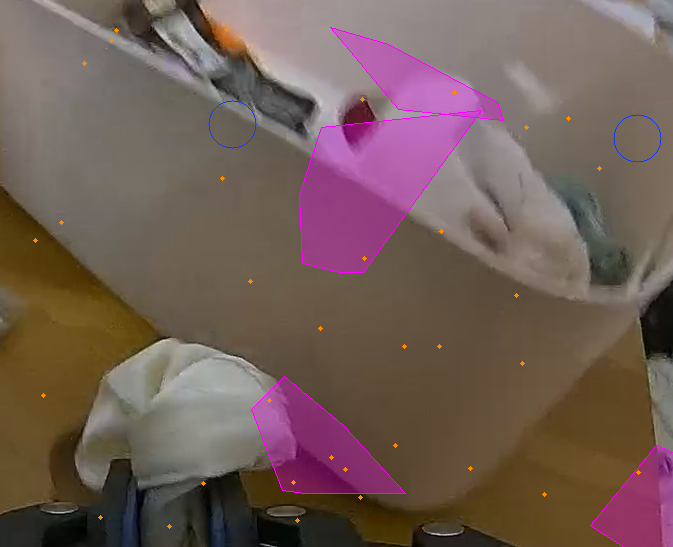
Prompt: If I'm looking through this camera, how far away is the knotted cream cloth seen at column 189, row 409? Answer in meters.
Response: approximately 0.110 m

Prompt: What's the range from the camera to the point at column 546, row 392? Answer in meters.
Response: approximately 0.169 m

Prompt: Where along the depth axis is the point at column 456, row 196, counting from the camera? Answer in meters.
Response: approximately 0.222 m

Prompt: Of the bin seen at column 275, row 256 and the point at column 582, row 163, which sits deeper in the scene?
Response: the point at column 582, row 163

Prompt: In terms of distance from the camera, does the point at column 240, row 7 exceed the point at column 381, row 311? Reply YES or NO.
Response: YES

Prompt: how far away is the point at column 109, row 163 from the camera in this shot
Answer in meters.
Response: approximately 0.198 m

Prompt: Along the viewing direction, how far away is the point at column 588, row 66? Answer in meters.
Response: approximately 0.292 m

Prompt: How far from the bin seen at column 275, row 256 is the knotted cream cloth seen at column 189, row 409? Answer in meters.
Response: approximately 0.070 m

